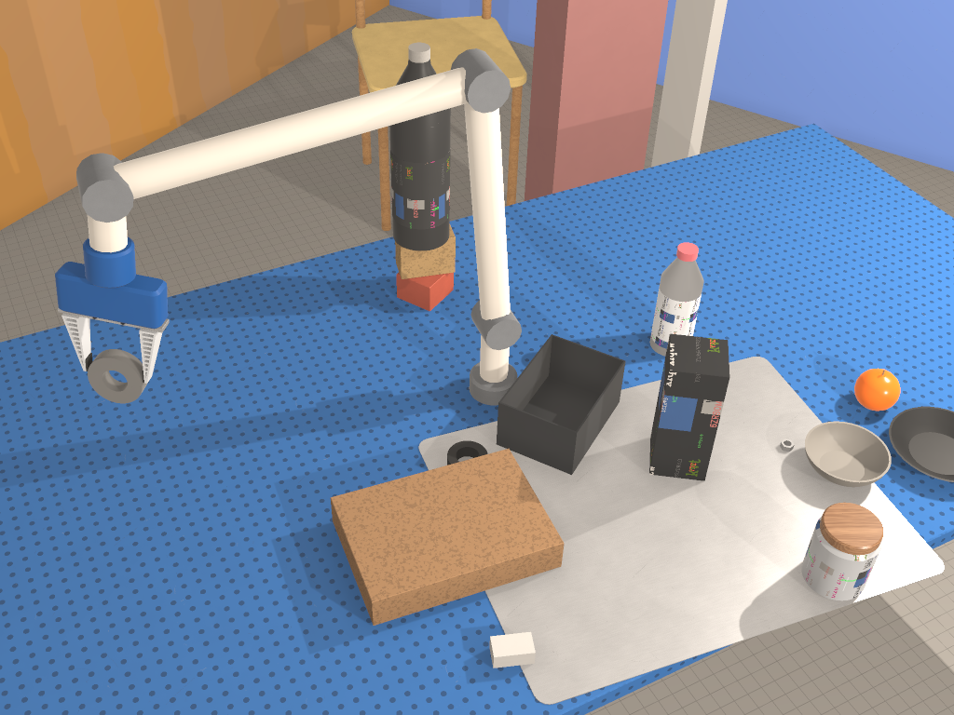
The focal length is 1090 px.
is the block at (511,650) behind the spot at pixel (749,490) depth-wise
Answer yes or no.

no

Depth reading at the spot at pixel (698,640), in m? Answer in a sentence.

The distance between the camera and the spot at pixel (698,640) comes out to 1.28 m.

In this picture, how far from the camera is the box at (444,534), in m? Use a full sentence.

The image puts the box at (444,534) at a depth of 1.33 m.

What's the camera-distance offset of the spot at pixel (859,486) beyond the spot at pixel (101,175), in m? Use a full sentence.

From the viewpoint, the spot at pixel (859,486) is farther than the spot at pixel (101,175) by approximately 0.29 m.

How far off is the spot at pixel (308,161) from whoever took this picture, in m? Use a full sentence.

The estimated depth of the spot at pixel (308,161) from the camera is 3.50 m.

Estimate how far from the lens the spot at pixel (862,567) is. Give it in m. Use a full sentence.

The z-distance from the camera to the spot at pixel (862,567) is 1.28 m.

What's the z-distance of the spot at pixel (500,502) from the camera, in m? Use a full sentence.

The spot at pixel (500,502) lies at roughly 1.37 m from the camera.

